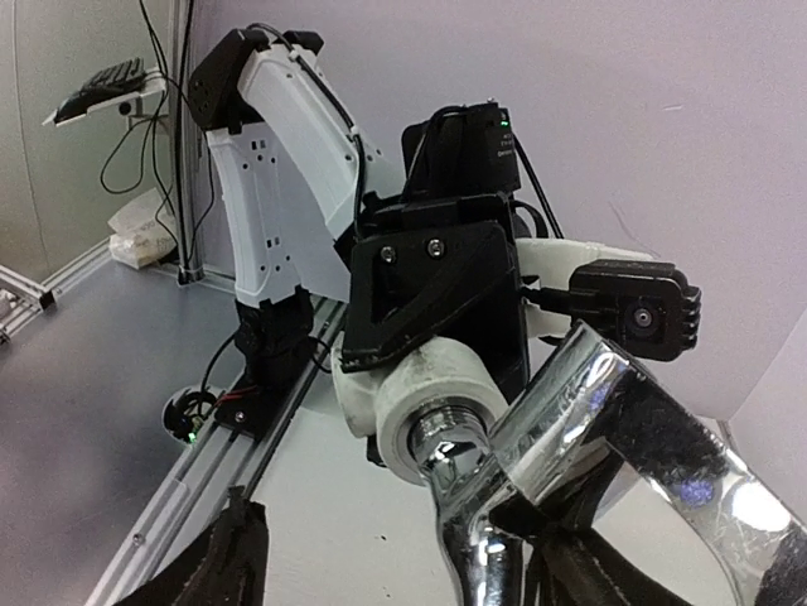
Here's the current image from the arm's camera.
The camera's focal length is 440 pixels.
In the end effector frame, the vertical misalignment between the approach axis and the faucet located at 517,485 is 0.9 inches up.
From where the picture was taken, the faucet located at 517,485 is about 3.0 inches away.
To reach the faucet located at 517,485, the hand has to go right.
